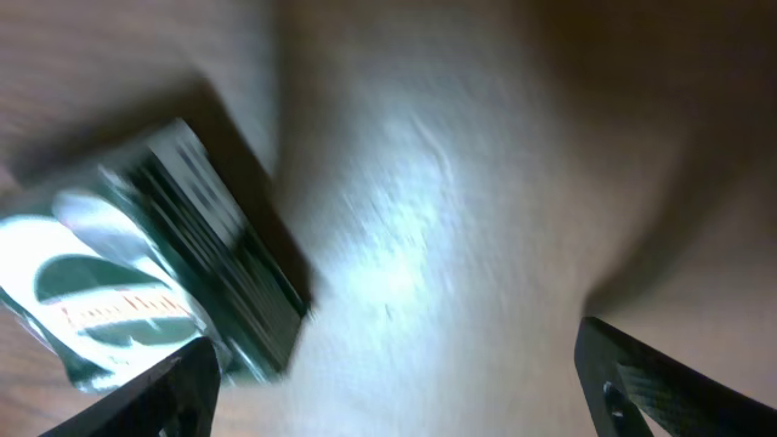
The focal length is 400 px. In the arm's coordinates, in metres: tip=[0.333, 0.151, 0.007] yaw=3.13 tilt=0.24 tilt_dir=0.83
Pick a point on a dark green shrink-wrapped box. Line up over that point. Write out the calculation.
Dark green shrink-wrapped box: at (139, 268)
Going straight down, the gripper lands at: (396, 300)
Gap right in the image ≈ -0.050 m
Gap up in the image ≈ 0.027 m
Image right, in the arm's axes = (cos(yaw), sin(yaw)) = (cos(3.13), sin(3.13)) = (-1.000, 0.012)
Image up, in the arm's axes = (-sin(yaw), cos(yaw)) = (-0.012, -1.000)
Move = gap right * image right + gap up * image up = -0.050 * (-1.000, 0.012) + 0.027 * (-0.012, -1.000) = (0.050, -0.028) m
New position = tip + move = (0.333, 0.151) + (0.050, -0.028) = (0.383, 0.123) m
Distance to move = sqrt(0.050^2 + (-0.028)^2) = 0.057 m
Lined up already (within 0.02 m)? 0.057 >= 0.02, so no
